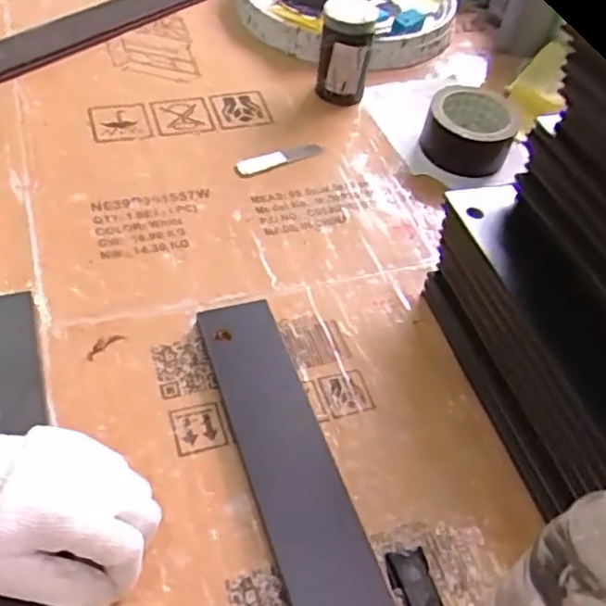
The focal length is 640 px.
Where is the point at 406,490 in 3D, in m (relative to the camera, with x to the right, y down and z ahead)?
(0.073, 0.132, 0.451)

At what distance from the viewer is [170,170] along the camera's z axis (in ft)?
2.118

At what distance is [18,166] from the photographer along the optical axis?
24.51 inches

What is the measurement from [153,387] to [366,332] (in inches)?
7.03

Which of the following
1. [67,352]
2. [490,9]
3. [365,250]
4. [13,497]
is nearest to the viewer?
[13,497]

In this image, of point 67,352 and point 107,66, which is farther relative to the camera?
point 107,66

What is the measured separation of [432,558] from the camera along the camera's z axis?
42.0 centimetres

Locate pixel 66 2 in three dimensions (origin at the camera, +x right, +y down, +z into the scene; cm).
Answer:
(-31.2, -39.7, 84.7)

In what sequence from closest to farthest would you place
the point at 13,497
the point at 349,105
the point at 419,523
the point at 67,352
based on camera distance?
the point at 13,497 → the point at 419,523 → the point at 67,352 → the point at 349,105

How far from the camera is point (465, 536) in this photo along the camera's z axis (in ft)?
1.403

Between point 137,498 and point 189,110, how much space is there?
43.8 cm

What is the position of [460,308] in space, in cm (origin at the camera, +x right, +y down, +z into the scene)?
(12.9, 0.4, 52.8)

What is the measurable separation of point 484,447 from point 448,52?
50.7 centimetres

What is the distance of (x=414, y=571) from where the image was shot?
0.415 metres

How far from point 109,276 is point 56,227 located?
0.274 ft

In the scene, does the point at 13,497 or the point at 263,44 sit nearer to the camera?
the point at 13,497

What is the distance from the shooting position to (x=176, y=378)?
19.40 inches

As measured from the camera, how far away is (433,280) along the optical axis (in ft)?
1.796

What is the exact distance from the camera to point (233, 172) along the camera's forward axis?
0.643 metres

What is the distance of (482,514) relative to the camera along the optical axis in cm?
43.7

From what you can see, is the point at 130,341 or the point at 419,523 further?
the point at 130,341

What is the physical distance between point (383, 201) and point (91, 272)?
28.3 centimetres

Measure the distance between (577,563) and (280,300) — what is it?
31.5 centimetres
